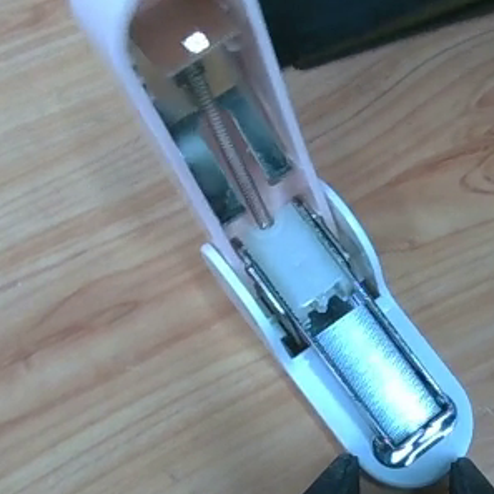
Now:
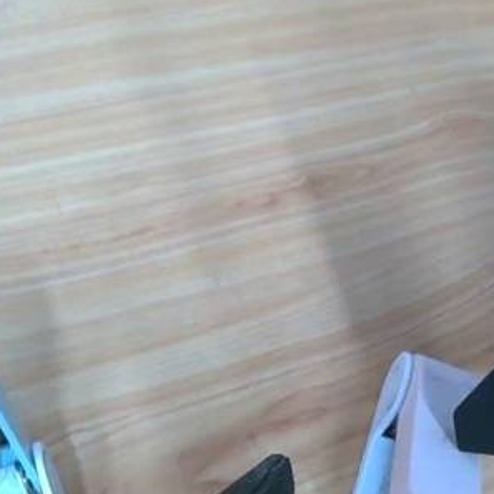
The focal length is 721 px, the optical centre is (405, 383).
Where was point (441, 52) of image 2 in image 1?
out of view
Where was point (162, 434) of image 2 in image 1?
out of view
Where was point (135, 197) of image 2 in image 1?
out of view
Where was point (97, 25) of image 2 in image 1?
out of view
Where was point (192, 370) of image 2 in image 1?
out of view
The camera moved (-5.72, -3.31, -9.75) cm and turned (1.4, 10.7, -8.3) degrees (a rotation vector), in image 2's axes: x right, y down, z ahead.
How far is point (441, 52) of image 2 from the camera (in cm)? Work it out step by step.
Match in image 1: out of view, so can't triangulate
Estimated depth ≈ 28.2 cm
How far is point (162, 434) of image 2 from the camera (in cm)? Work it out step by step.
Match in image 1: out of view, so can't triangulate
Estimated depth ≈ 22.5 cm
